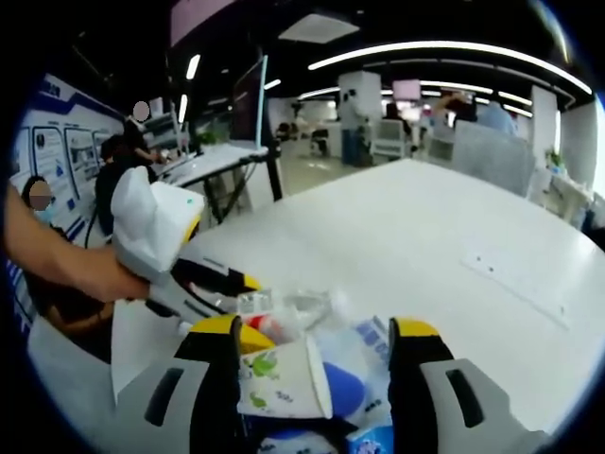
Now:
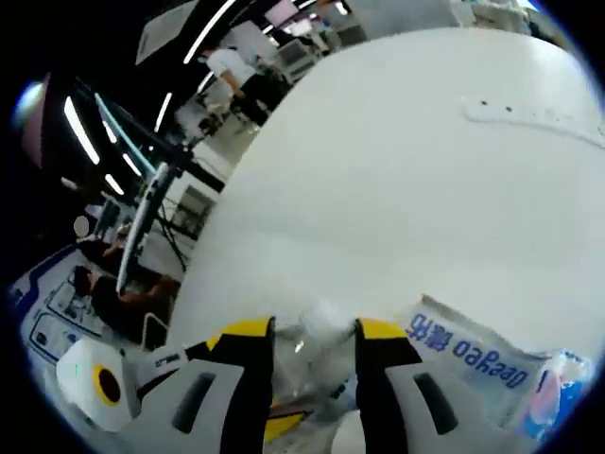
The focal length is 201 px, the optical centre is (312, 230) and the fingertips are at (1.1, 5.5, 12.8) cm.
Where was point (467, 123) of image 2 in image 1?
[458, 264]
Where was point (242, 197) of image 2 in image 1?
[299, 214]
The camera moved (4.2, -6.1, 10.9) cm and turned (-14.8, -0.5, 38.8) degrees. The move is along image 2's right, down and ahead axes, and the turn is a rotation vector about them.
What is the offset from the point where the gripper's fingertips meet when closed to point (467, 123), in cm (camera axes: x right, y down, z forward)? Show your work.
Match in image 1: (458, 264)
Lens distortion: too large to triangulate
Depth by eye ≈ 13.7 cm
Right of the camera ≈ 16.0 cm
Down from the camera ≈ -11.1 cm
From the fingertips = (right, down, depth) − fingertips = (16.0, -11.1, 13.7) − (1.1, 5.5, 12.8) = (14.9, -16.6, 0.9) cm
If I closed now, would that point be between the fingertips? no
